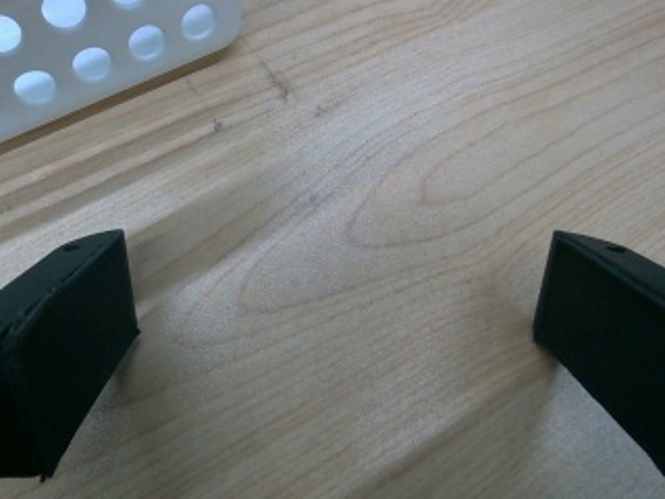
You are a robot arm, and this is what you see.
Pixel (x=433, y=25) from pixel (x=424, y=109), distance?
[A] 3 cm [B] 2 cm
A
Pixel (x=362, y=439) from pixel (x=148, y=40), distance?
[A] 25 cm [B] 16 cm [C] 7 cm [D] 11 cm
D
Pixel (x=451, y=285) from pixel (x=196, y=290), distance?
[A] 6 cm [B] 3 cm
A
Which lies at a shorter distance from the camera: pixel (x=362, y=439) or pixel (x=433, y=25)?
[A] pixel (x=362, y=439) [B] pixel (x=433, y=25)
A
